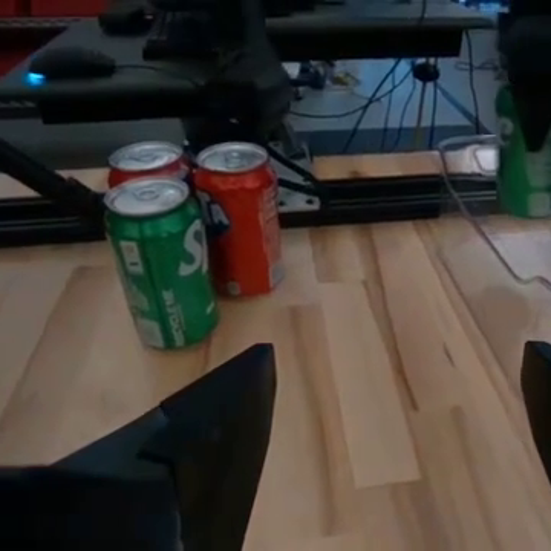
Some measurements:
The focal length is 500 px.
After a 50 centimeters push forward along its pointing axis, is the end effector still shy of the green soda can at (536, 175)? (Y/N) N
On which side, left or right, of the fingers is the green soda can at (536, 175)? Right
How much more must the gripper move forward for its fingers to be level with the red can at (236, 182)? 27.9 centimeters
